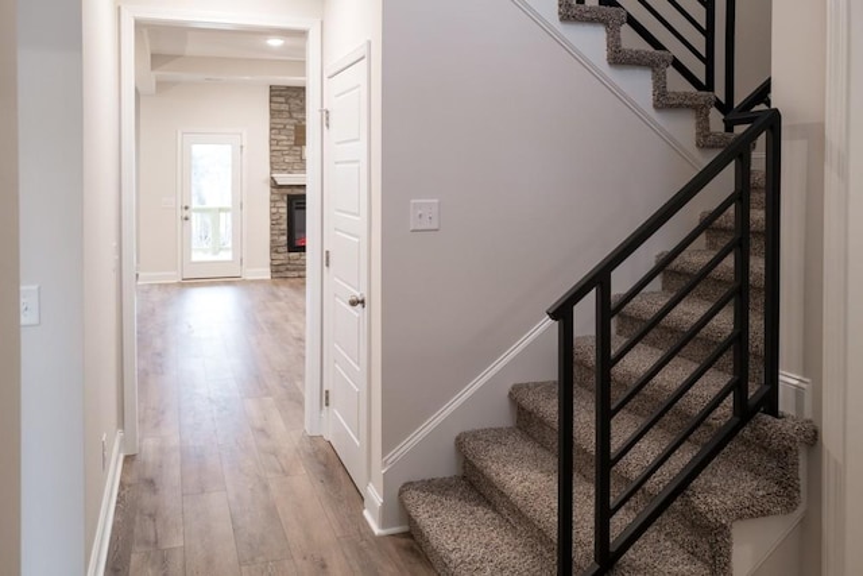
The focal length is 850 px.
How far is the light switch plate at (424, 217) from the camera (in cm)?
341.4
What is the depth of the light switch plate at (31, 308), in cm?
248.8
